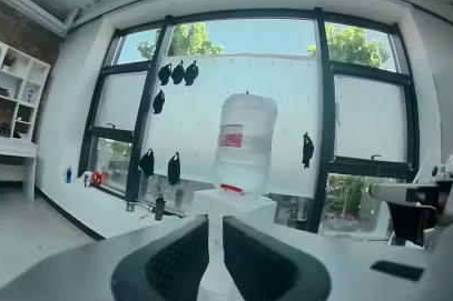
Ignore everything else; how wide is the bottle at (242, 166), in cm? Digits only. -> 23.4
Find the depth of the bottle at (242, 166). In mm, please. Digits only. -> 678
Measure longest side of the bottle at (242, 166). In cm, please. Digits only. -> 41.6
